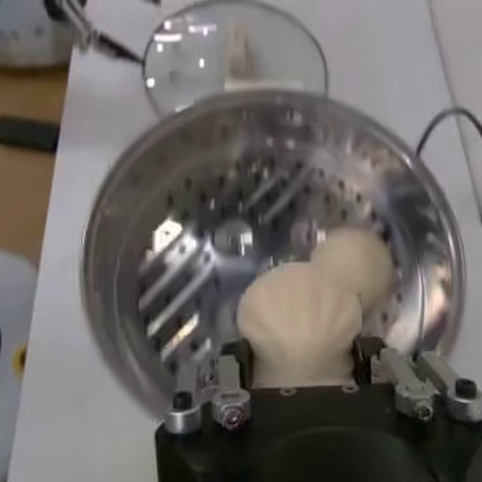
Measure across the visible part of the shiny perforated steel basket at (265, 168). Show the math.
Physical span ≈ 30.2 cm
Edge pixels: (81, 278), (443, 197)
Apparent span = sqrt((443 - 81)^2 + (278 - 197)^2) = 371 px
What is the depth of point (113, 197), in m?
0.346
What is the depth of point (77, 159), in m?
0.590
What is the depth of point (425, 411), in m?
0.147
